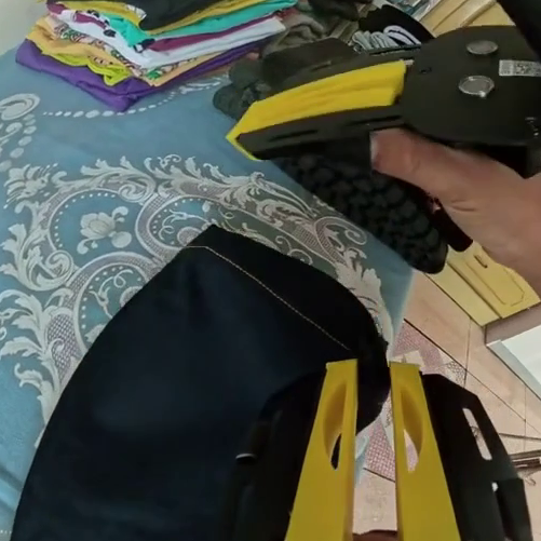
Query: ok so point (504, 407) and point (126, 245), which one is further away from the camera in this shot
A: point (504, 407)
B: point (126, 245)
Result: A
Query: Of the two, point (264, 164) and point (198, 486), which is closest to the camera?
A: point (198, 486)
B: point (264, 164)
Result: A
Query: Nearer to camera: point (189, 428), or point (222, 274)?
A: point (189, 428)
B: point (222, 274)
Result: A
